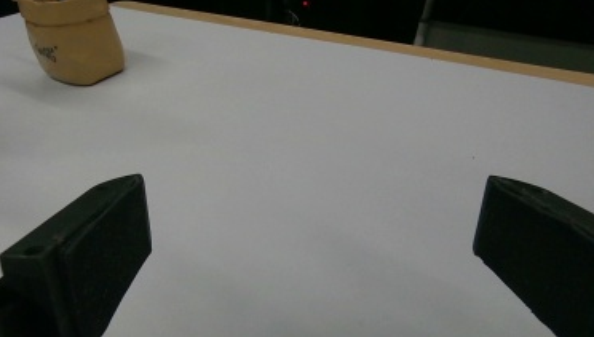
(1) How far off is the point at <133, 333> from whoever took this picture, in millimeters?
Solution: Looks like 144 millimeters.
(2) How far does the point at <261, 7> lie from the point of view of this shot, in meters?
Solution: 1.589 meters or so.
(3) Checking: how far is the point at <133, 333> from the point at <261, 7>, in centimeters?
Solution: That's roughly 165.9 centimeters.
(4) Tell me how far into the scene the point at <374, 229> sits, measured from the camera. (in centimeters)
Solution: 19.3 centimeters or so.
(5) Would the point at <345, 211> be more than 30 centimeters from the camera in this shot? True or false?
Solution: False
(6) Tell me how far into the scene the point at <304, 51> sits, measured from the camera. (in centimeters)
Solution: Roughly 40.0 centimeters from the viewpoint.
